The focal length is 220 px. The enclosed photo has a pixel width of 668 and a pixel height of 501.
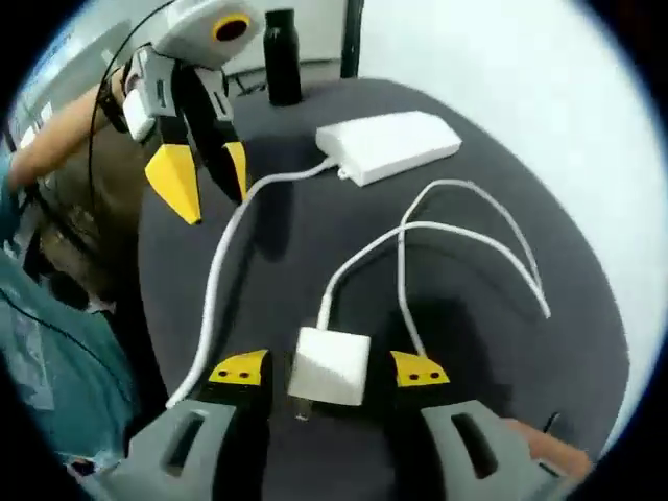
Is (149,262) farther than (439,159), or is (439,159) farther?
(439,159)

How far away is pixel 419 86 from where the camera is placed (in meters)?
0.48

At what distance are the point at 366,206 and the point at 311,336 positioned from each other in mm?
143

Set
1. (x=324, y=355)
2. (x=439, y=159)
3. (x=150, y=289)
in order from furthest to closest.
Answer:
(x=439, y=159), (x=150, y=289), (x=324, y=355)

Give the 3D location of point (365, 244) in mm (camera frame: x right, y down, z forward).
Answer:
(29, -5, 192)

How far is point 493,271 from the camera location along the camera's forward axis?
17.9cm

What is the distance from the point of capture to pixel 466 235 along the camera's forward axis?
0.20 meters

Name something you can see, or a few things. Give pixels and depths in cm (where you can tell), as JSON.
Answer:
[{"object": "charging cable", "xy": [467, 231]}, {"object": "white charger", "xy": [332, 365], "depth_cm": 10.7}, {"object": "white power strip", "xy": [388, 146], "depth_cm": 23.0}]

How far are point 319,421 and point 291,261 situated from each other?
0.13 metres

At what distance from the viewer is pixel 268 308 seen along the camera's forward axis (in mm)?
161

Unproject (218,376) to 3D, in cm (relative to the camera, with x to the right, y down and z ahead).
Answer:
(-4.5, 5.0, 6.7)

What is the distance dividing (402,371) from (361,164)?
0.19 m

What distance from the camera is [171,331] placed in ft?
0.47

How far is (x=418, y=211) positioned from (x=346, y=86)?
0.43 m

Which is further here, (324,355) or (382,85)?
(382,85)

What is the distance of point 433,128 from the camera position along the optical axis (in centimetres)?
26.5

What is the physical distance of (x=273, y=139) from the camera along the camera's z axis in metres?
0.28

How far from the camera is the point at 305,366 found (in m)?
0.11
